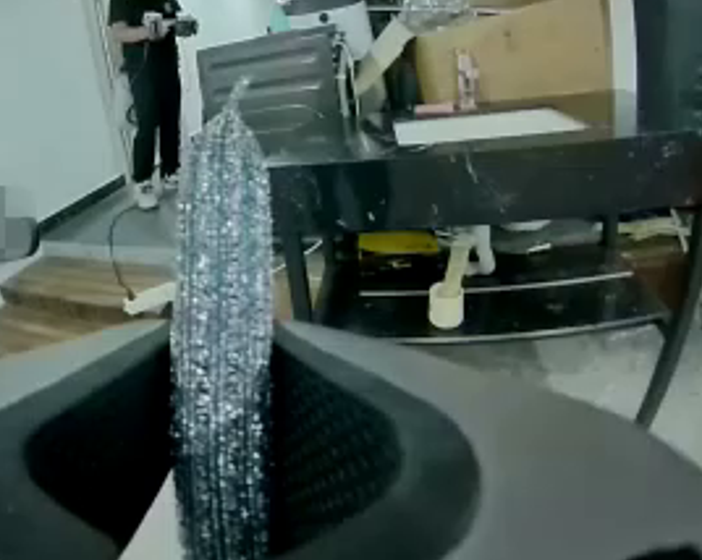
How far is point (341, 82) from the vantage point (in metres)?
1.24

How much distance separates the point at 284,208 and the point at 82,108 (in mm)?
2120

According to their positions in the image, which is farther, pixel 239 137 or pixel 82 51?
pixel 82 51

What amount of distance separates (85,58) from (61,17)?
333 mm

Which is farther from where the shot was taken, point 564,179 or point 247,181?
point 564,179

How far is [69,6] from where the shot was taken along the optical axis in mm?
1645

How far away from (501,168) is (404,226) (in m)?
0.22

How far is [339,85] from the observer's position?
48.85 inches

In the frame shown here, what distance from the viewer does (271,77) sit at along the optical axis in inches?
48.58

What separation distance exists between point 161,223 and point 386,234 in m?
1.42

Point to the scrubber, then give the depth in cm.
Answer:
[223, 349], 9.8 cm

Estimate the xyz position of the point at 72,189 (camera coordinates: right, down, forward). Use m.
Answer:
(-1.704, -0.461, 2.028)

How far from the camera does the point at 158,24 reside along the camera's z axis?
1.50m

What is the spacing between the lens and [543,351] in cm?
128.2

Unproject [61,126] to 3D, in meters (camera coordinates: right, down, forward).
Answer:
(-1.723, -0.827, 1.839)

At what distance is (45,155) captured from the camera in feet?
5.80

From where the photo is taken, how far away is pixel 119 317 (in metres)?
1.55

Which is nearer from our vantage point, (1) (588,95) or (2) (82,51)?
(1) (588,95)
